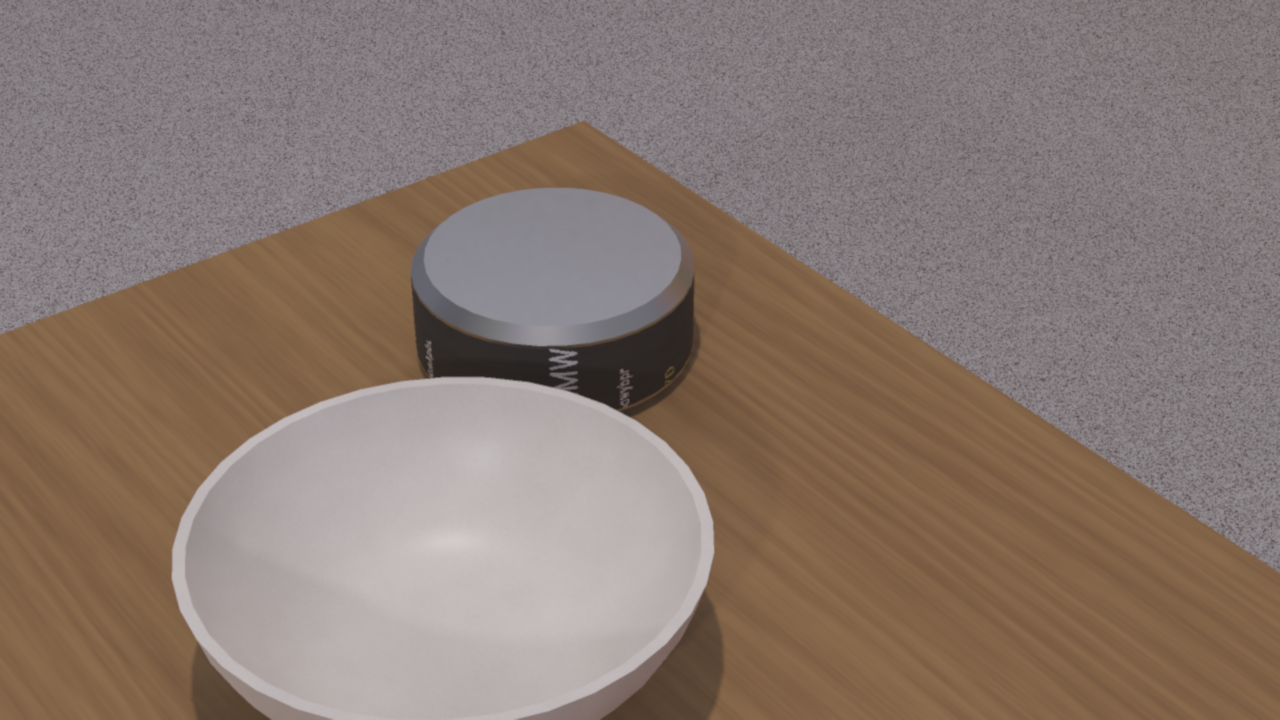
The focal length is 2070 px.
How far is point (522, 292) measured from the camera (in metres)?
0.603

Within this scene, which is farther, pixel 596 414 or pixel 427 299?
pixel 427 299

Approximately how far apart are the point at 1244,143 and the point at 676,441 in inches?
59.97

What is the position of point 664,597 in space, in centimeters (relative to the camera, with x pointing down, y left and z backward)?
(5.9, -0.6, -51.6)

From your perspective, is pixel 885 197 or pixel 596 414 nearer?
pixel 596 414

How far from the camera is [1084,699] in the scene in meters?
0.518

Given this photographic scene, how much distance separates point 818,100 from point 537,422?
60.89 inches

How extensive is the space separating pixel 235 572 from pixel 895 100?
63.54 inches

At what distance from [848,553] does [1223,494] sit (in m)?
1.069

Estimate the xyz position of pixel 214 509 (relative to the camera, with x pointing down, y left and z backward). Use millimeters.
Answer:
(37, 106, -519)

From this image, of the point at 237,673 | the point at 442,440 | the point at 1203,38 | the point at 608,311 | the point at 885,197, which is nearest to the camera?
the point at 237,673

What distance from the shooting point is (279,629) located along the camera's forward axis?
0.522 meters

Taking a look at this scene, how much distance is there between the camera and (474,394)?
0.556 metres

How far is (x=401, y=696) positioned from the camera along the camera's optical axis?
0.512m

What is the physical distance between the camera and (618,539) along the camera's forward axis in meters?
0.541

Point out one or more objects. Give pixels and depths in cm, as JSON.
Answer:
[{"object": "bowl", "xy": [444, 556], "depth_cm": 55.4}]

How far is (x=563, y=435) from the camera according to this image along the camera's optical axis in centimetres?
55.3

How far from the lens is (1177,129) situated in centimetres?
201.8
